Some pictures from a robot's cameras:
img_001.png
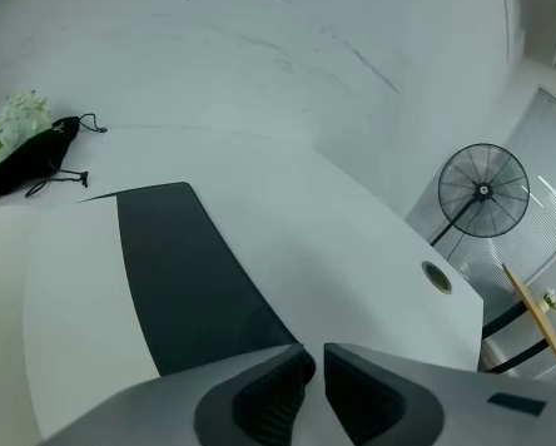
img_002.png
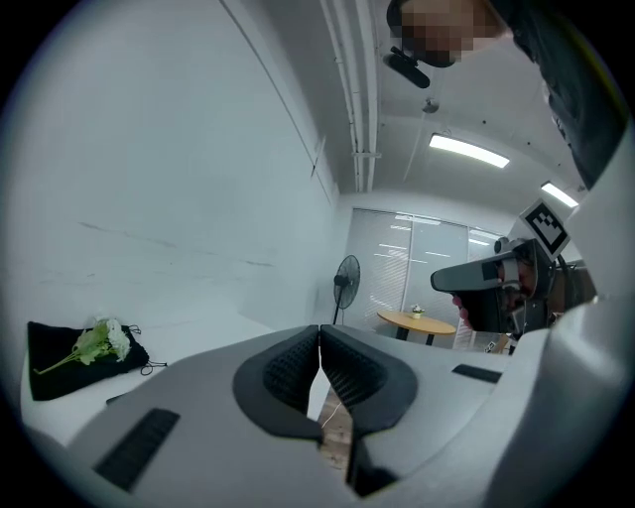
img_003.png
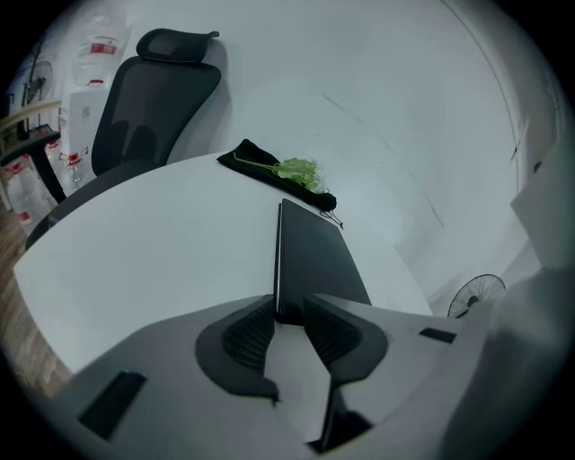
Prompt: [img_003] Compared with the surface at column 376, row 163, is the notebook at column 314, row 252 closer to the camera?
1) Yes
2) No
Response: 1) Yes

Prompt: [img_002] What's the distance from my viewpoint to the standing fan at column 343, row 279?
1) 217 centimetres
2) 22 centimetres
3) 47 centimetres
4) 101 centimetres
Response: 1) 217 centimetres

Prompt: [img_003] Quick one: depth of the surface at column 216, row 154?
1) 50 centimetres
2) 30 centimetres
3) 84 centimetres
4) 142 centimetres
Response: 2) 30 centimetres

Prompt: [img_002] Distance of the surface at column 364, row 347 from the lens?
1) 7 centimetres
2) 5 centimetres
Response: 1) 7 centimetres

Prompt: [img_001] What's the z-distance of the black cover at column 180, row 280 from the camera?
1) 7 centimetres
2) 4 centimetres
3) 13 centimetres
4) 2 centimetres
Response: 3) 13 centimetres

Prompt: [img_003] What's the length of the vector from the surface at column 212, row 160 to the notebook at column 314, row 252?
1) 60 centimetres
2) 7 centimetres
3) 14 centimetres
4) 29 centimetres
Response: 4) 29 centimetres

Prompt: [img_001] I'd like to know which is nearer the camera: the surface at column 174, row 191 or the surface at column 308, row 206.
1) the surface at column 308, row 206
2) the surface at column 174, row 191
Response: 2) the surface at column 174, row 191

